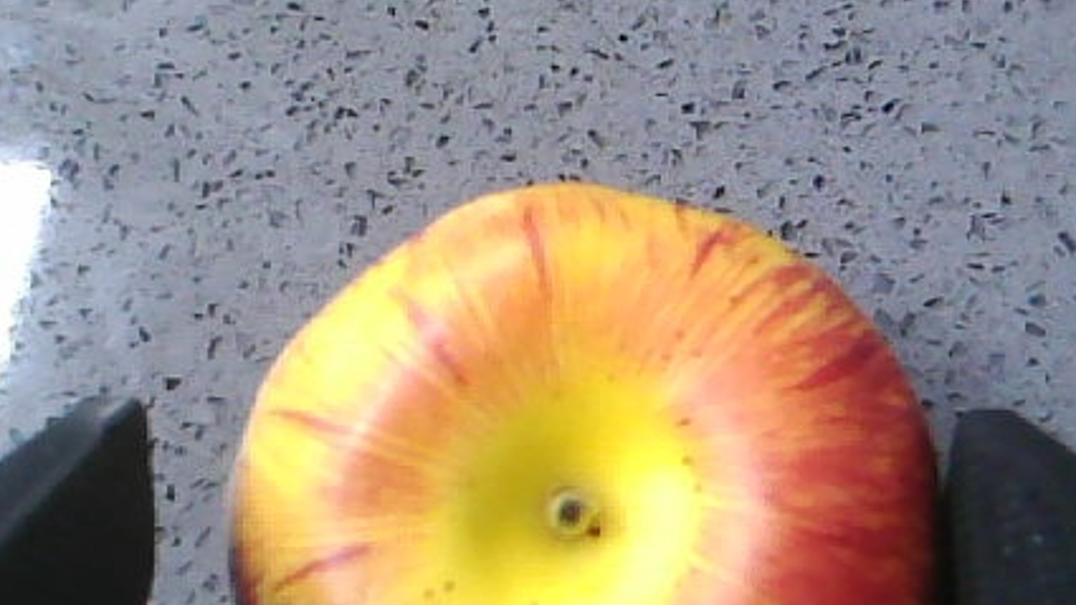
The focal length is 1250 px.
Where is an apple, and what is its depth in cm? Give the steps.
Pixel: (586, 482)
Edge pixels: (234, 507), (932, 507)
Span in the image = 932 - 234 = 698 px
Physical span ≈ 6.7 cm
Depth = focal length × physical span / span in the image = 1250 × 6.7 / 698 = 12.0 cm
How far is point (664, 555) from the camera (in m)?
0.115
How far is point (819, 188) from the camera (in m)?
0.196
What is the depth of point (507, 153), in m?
0.197
